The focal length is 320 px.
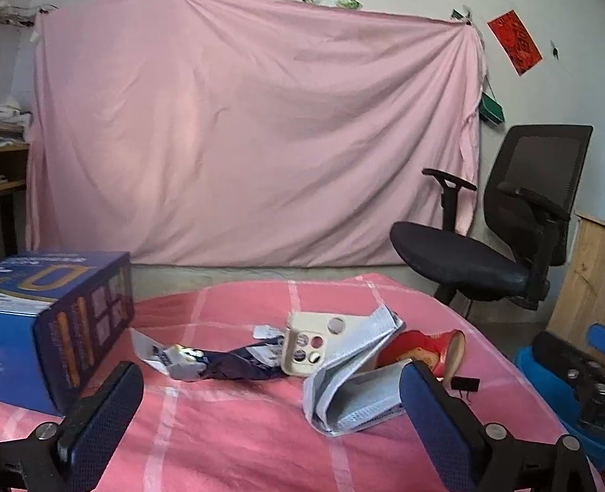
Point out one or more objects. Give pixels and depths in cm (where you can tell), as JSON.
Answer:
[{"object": "small black binder clip", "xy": [464, 385], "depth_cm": 22.7}, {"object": "red can", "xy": [423, 350], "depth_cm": 23.4}, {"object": "blue box", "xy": [30, 324], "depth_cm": 11.8}, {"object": "dark crumpled wrapper", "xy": [223, 365], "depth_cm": 18.9}, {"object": "folded grey paper", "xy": [351, 388]}]

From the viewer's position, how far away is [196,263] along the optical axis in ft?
3.954

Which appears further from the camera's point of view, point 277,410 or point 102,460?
point 277,410

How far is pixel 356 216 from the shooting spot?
124.0 centimetres

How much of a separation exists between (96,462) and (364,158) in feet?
4.051

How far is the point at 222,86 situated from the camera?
1.047 m

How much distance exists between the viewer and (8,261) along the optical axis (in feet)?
0.675

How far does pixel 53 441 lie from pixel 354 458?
161 mm

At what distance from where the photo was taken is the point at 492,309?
1495 mm

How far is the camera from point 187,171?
1101 mm

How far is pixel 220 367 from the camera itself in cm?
18.9

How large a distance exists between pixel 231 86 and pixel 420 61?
78.4 centimetres

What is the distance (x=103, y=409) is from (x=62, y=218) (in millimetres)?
1293

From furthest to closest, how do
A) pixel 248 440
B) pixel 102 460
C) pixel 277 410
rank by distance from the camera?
pixel 277 410
pixel 248 440
pixel 102 460

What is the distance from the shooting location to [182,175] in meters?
1.100

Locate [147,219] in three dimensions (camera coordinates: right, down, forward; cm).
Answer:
(-59.0, -11.2, 110.4)

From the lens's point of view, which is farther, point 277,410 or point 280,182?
point 280,182

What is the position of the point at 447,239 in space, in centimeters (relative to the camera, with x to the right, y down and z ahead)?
(46.2, -2.9, 93.0)
